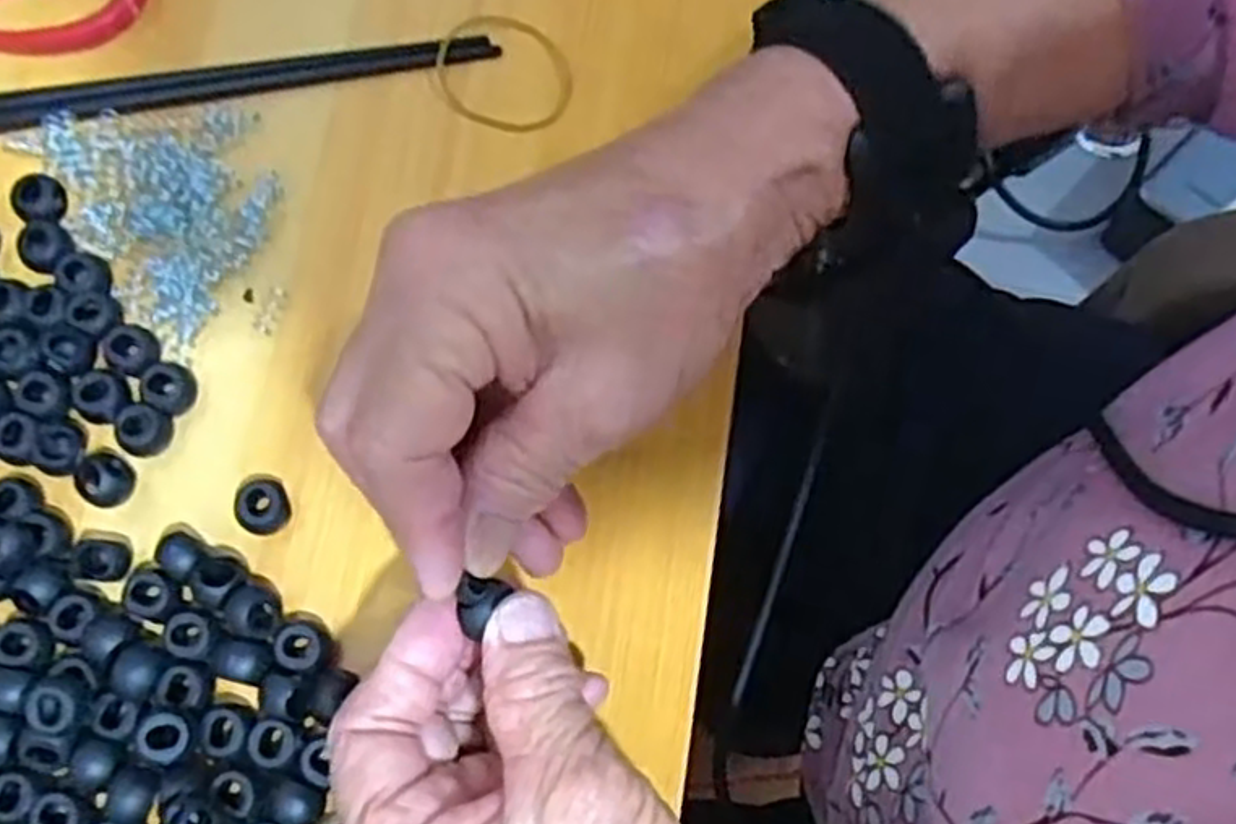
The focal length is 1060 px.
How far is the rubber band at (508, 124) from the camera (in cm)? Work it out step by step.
Opposite edges: (435, 75), (572, 75)
Actual size ≈ 4.9 cm
Size in the image = 572 − 435 = 137 px
Distance = focal length × actual size / size in the image = 1060 × 4.9 / 137 = 37.9 cm
